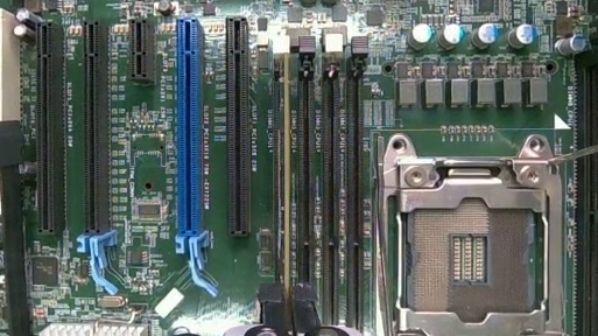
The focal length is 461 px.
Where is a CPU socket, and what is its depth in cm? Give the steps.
Position in the image: (472, 256)
Edges: (396, 259), (562, 255)
Apparent size = √((562 − 396)² + (259 − 255)²) = 166 px
Physical size ≈ 6.8 cm
Distance = focal length × physical size / apparent size = 461 × 6.8 / 166 = 18.9 cm
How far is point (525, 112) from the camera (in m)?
0.189
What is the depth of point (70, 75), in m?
0.201
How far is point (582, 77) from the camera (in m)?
0.186
